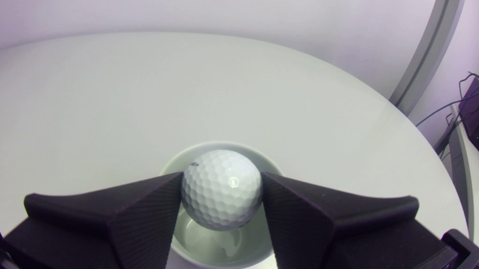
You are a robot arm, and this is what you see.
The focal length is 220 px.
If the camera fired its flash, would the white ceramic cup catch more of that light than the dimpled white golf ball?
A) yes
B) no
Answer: B)
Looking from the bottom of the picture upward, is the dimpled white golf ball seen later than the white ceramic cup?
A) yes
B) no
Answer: A)
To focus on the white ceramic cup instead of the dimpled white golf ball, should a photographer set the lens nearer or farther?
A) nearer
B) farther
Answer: B)
